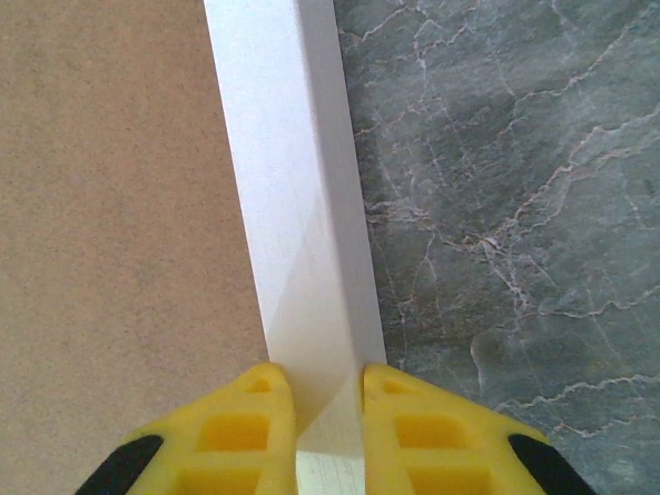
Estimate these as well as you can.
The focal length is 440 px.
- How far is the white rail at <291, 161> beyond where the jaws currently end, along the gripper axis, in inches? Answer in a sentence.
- Projected onto the approach axis, the distance from the fingertips to the white rail at <291, 161> comes to 0.4 in.
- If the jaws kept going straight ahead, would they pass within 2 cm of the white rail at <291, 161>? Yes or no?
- No.
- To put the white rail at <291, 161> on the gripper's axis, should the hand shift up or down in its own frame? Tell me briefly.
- It's up in the gripper's frame.
